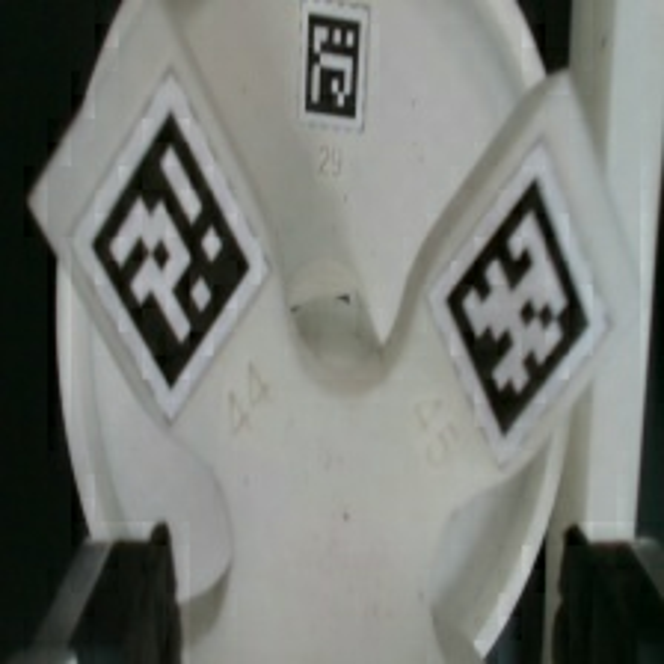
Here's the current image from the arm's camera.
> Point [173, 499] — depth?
0.201 m.
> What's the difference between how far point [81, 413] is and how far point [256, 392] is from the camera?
0.100 m.
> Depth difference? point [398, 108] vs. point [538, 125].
0.104 m.
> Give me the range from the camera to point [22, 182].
0.186 m.
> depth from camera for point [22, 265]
0.190 m.
